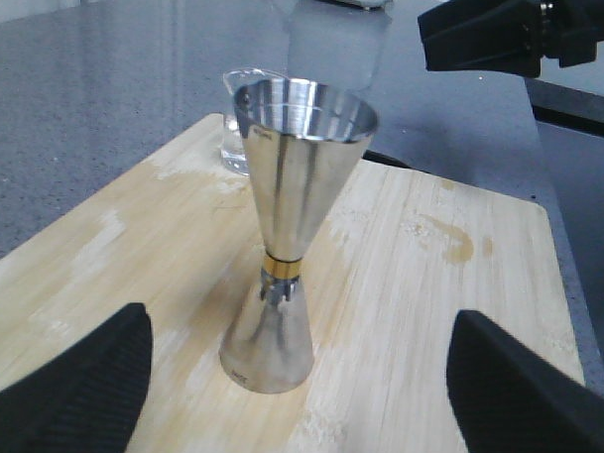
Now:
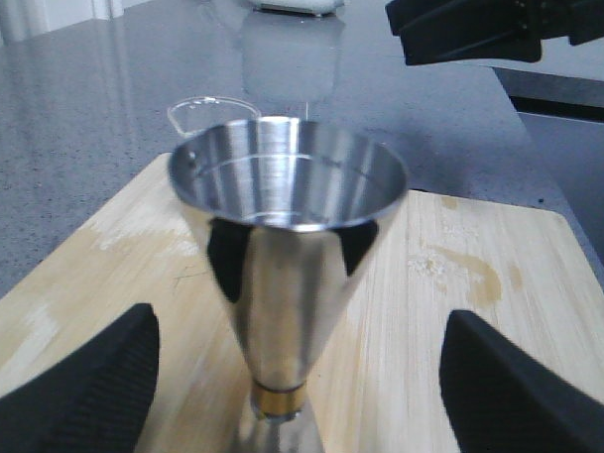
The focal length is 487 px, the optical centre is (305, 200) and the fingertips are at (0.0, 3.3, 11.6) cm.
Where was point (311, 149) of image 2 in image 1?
[322, 103]
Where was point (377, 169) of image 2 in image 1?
[359, 117]
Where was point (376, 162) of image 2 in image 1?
[359, 113]
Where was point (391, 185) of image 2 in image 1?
[365, 125]
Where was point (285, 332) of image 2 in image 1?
[290, 211]
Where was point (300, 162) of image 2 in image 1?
[313, 112]
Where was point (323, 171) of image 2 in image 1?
[327, 119]
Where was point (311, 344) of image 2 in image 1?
[306, 224]
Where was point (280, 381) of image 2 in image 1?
[283, 252]
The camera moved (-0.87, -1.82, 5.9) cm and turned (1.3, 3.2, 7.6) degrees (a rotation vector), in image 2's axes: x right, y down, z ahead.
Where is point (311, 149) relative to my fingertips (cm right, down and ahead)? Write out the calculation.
In image 1: (322, 103)
Lens distortion: small
Corrected for the turn = (322, 103) rotated by (-1.3, -3.2, -7.6) degrees = (283, 115)
Shift in y = 115 - 149 = -34 px
Pixels from centre = 115 - 200 = -85 px
Depth = (focal length · move down - pixels from centre · move ahead) / shift = (487 · (-1.82) - (-85) · 5.9) / (-34) = (-886.34 - (-501.5)) / (-34) = -384.84 / (-34) = 11.3 cm
Right of the camera = (x - centre x) · depth / focal length = (311 - 305) · 11.3 / 487 = 0.1 cm
Down from the camera = (y - centre y) · depth / focal length = (149 - 200) · 11.3 / 487 = -1.2 cm
From the fingertips = (right, down, depth) - fingertips = (0.1, -1.2, 11.3) - (0.0, 3.3, 11.6) = (0.1, -4.5, -0.3) cm
If I closed now, would that point be between the fingertips? no
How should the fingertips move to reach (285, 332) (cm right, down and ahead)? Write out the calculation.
In image 1: (290, 211)
Lens distortion: small
Corrected for the turn = (290, 211) rotated by (-1.3, -3.2, -7.6) degrees = (265, 226)
Shift in y = 226 - 332 = -106 px
Pixels from centre = 226 - 200 = 26 px
Depth = (focal length · move down - pixels from centre · move ahead) / shift = (487 · (-1.82) - 26 · 5.9) / (-106) = (-886.34 - 153.4) / (-106) = -1039.74 / (-106) = 9.8 cm
Right of the camera = (x - centre x) · depth / focal length = (285 - 305) · 9.8 / 487 = -0.4 cm
Down from the camera = (y - centre y) · depth / focal length = (332 - 200) · 9.8 / 487 = 2.7 cm
From the fingertips = (right, down, depth) - fingertips = (-0.4, 2.7, 9.8) - (0.0, 3.3, 11.6) = (-0.4, -0.6, -1.8) cm
If I closed now, would that point be between the fingertips? maybe
